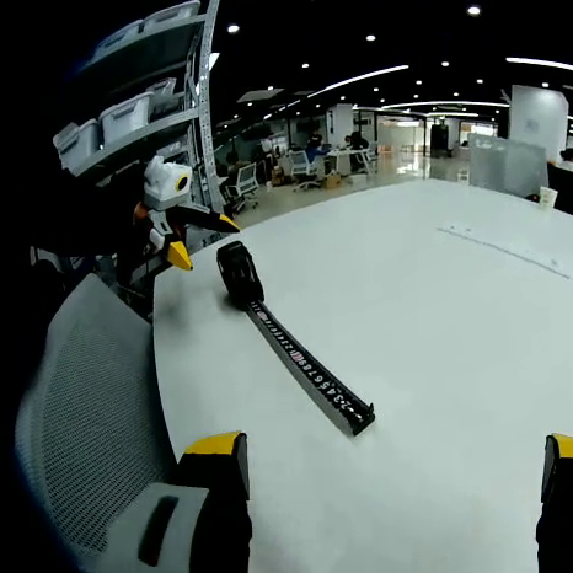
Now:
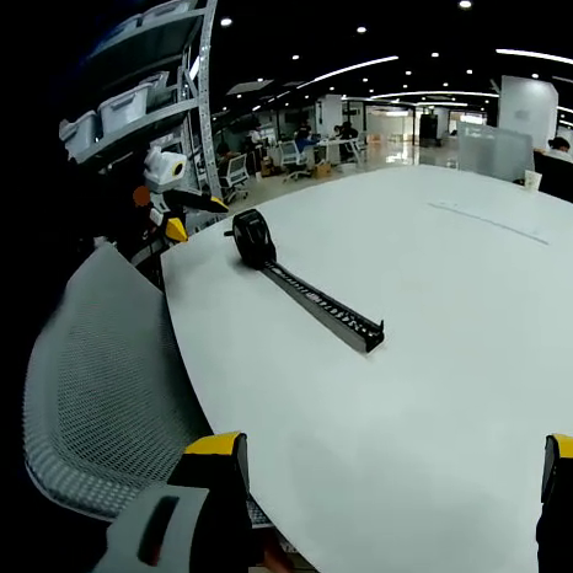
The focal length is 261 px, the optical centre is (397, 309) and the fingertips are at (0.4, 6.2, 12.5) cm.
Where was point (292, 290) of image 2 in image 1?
[274, 343]
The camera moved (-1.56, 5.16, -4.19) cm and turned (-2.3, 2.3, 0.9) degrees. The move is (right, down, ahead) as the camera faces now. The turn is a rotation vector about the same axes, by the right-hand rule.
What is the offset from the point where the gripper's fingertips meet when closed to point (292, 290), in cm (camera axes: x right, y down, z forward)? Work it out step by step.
In image 1: (274, 343)
Lens distortion: too large to triangulate
Depth ≈ 30.2 cm
Right of the camera ≈ -12.9 cm
Down from the camera ≈ -2.3 cm
Offset = (right, down, depth) - fingertips = (-12.9, -2.3, 30.2) - (0.4, 6.2, 12.5) = (-13.3, -8.5, 17.7) cm
Is that point where the fingertips would close? no
